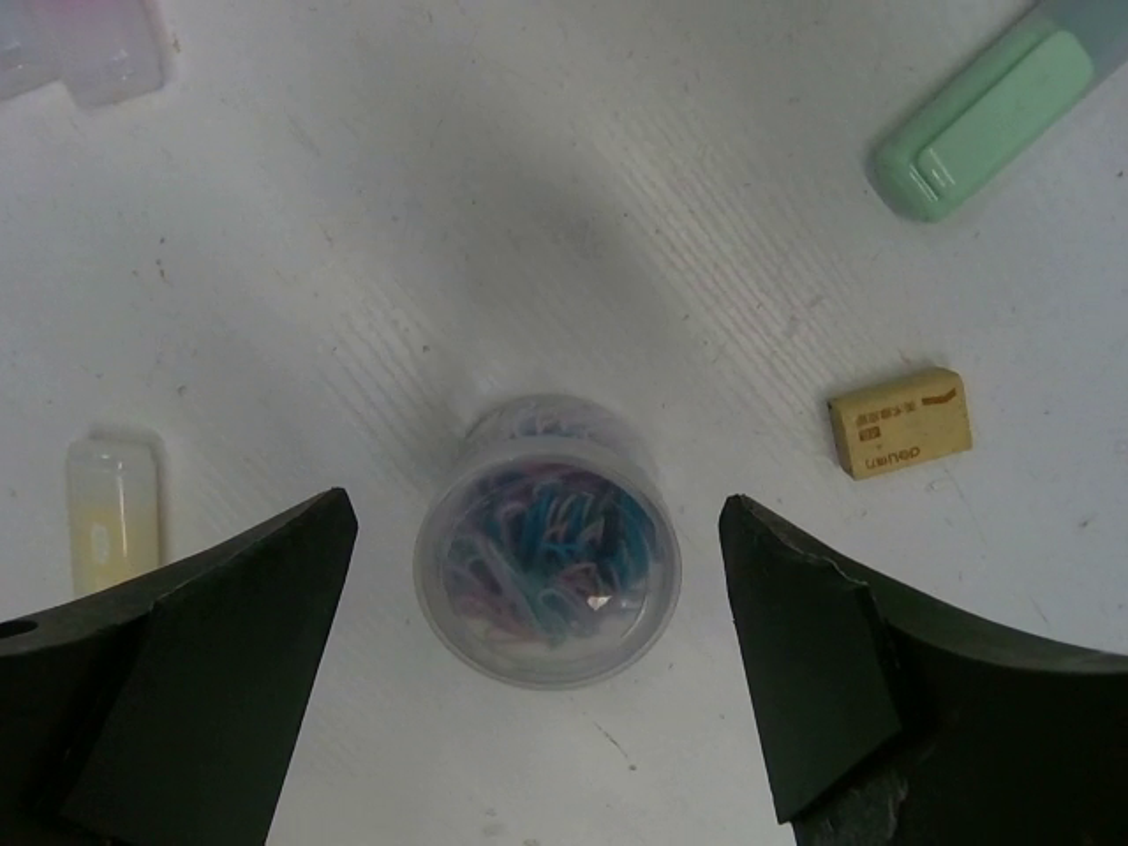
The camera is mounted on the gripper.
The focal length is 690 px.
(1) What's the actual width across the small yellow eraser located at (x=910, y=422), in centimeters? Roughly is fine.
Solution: 2
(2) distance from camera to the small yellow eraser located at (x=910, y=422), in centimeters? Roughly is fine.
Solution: 18
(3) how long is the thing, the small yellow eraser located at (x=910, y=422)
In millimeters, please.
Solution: 34
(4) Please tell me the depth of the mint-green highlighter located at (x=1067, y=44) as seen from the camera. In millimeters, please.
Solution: 152
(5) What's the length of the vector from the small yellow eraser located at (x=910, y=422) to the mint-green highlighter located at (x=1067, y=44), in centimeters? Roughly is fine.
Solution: 9
